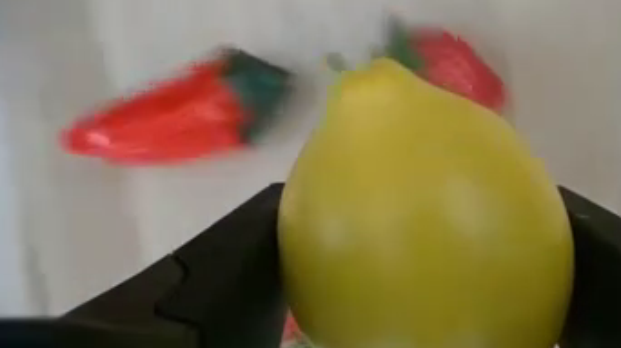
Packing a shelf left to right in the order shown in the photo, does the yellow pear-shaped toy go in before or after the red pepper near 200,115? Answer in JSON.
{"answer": "after"}
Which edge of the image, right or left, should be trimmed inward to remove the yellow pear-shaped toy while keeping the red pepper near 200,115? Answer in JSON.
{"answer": "right"}
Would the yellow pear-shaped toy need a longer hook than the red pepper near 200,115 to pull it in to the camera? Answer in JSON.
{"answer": "no"}
